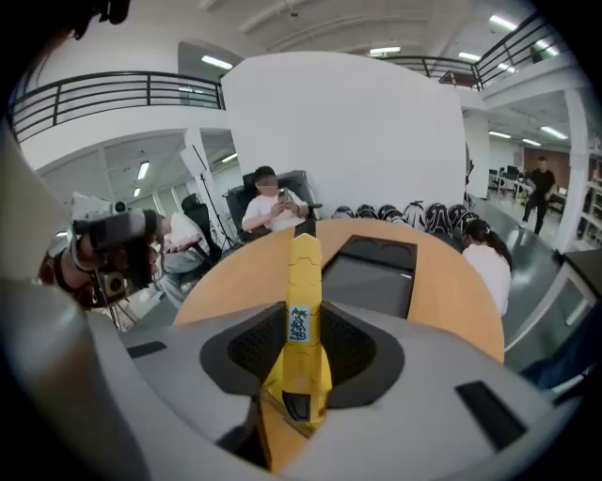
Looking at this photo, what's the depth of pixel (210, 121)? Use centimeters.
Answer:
Approximately 204 centimeters.
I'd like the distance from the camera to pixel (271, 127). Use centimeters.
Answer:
220 centimeters, roughly.
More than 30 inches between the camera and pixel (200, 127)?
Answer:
Yes.
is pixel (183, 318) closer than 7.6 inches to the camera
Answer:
No.
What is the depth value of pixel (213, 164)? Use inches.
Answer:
226 inches from the camera.
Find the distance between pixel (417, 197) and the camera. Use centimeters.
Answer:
Its depth is about 184 centimeters.
